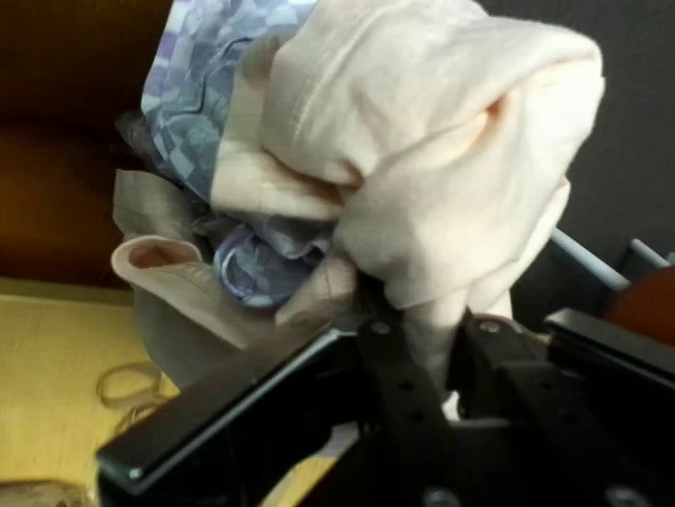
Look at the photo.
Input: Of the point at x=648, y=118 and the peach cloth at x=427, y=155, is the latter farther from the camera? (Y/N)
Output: N
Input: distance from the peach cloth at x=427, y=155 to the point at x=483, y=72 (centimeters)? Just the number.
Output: 2.3
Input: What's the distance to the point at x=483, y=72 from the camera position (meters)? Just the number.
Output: 0.122
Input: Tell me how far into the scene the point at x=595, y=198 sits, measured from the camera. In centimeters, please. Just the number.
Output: 142.3
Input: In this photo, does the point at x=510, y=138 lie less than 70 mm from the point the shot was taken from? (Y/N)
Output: N
